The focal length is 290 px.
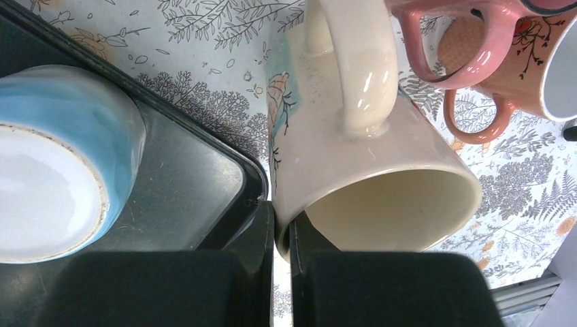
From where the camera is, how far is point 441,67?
0.274 m

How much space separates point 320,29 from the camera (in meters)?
0.132

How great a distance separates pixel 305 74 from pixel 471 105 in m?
0.250

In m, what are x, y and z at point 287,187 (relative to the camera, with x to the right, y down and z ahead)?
(-0.001, 0.008, 0.114)

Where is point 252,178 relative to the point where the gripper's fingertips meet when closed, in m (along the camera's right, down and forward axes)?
(-0.031, -0.008, 0.104)

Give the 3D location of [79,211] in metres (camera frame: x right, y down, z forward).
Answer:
(-0.099, 0.021, 0.136)

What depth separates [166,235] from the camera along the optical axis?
25.9cm

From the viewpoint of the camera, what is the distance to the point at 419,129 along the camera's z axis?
0.372ft

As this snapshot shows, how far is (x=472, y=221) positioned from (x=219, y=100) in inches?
14.89

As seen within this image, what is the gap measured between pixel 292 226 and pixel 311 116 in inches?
1.78

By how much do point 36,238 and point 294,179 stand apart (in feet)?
0.414

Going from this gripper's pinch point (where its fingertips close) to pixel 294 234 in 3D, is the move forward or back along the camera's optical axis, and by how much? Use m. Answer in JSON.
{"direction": "back", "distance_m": 0.052}

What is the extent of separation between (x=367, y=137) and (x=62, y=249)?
0.504 ft

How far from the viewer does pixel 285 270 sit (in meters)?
0.329

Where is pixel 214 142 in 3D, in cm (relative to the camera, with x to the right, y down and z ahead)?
(-6.0, -1.9, 23.4)

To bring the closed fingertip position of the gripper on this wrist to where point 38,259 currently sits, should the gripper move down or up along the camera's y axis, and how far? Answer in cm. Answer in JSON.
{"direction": "down", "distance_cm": 2.6}

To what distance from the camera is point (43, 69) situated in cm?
16.7

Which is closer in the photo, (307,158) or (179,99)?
(307,158)

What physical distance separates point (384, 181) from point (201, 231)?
175 millimetres

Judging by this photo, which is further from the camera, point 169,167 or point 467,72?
point 169,167

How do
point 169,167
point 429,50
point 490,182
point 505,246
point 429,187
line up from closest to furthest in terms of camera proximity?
1. point 429,187
2. point 169,167
3. point 429,50
4. point 490,182
5. point 505,246

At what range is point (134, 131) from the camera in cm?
18.2

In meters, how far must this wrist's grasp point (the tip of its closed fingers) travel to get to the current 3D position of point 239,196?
0.121

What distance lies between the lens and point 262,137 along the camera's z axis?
0.816 feet

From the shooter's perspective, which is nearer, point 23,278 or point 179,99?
point 179,99

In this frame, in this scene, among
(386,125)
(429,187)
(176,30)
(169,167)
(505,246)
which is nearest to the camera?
(386,125)

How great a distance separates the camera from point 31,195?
0.414ft
